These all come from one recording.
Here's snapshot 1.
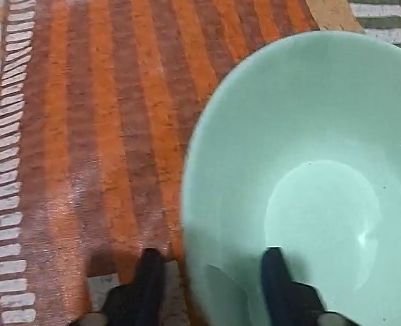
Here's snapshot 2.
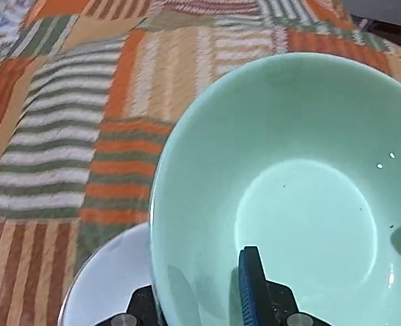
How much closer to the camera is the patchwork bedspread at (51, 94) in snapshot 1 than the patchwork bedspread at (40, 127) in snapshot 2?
0.180 meters
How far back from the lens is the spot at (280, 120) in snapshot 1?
0.137 meters
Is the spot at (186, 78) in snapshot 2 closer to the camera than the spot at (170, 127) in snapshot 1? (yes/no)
No
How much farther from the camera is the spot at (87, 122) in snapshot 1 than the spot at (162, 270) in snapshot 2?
0.054 meters
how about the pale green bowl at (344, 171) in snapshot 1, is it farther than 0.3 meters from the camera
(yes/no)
No
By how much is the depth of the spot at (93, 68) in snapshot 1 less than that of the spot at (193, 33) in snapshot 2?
0.278 meters
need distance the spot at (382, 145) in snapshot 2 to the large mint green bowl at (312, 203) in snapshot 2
0.044 meters
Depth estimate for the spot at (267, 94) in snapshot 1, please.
0.128 meters
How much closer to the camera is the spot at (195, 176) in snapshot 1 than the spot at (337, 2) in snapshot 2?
0.623 meters
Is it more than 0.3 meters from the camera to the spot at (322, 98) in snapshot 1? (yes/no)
No
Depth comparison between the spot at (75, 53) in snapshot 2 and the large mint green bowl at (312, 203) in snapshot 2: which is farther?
The spot at (75, 53) in snapshot 2
